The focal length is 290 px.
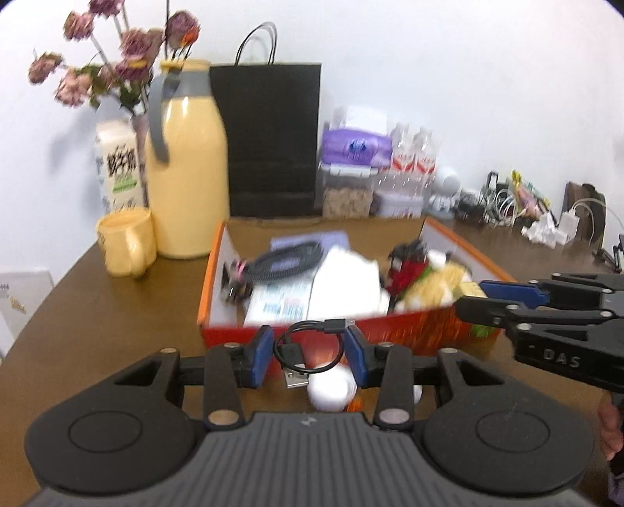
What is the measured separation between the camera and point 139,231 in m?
0.375

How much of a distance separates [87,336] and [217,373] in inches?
11.93

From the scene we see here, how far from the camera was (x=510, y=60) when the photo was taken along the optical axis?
1.871ft

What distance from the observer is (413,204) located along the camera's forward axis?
1.994 feet

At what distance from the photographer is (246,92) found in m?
0.474

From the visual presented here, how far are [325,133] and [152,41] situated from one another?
14.80 inches

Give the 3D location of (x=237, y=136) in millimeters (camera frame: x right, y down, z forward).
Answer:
(-139, -239, 511)

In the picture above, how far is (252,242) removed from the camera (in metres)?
0.420

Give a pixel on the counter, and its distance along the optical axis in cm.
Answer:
(109, 312), 30.7 cm

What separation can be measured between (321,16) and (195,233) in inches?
21.95

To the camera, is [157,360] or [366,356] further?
[366,356]

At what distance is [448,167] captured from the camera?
2.232 feet

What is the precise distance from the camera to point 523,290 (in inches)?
6.90

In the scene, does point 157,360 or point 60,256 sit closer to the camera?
point 157,360

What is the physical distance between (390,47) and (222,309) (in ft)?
2.255

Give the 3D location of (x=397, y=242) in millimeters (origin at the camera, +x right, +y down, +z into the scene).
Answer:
(145, -31, 468)

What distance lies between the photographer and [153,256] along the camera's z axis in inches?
16.58

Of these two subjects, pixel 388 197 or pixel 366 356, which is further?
pixel 388 197

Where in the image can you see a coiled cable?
(308,343)
